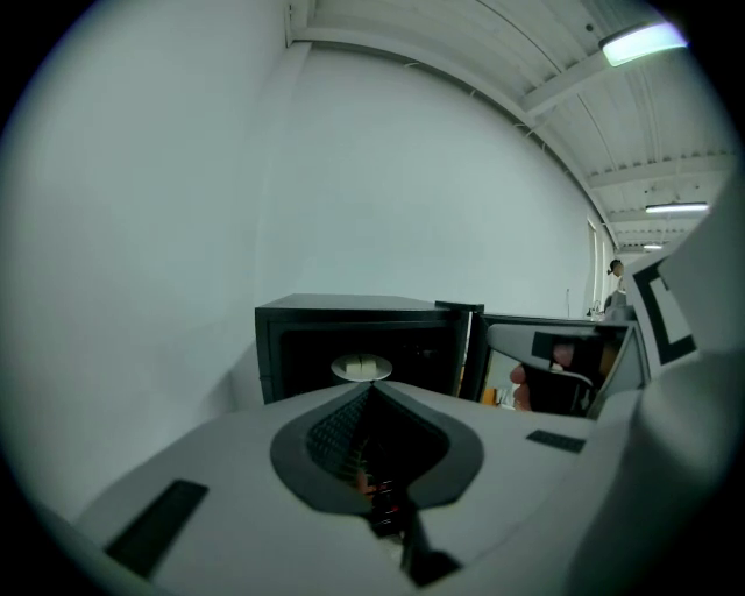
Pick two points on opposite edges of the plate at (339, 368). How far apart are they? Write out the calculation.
Physical size ≈ 14.2 cm
Edges: (331, 368), (391, 368)
Size in pixels = 391 − 331 = 60 px
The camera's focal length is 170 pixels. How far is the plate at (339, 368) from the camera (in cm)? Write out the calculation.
Distance from the camera = focal length × physical size / size in pixels = 170 × 14.2 / 60 = 40.2 cm
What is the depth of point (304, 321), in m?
0.240
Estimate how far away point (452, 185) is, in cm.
84.5
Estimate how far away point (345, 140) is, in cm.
67.9
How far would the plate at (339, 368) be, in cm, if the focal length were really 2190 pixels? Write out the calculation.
Distance from the camera = focal length × physical size / size in pixels = 2190 × 14.2 / 60 = 518.3 cm
